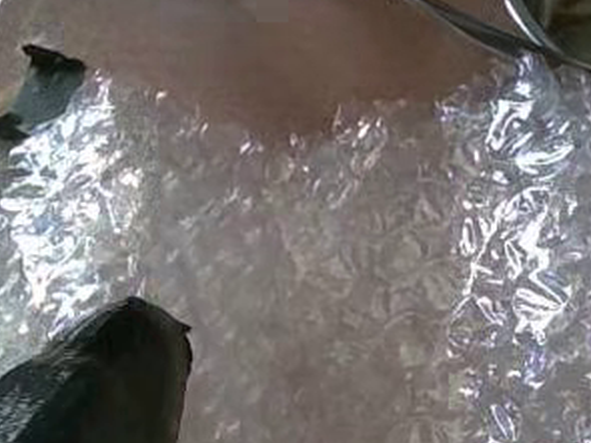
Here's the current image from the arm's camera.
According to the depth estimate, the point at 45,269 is 13.9 cm from the camera.
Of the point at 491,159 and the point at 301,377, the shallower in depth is the point at 301,377.
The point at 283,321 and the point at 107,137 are 6.4 cm apart.
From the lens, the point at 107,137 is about 17.0 cm away.
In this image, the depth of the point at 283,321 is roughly 12.8 cm.
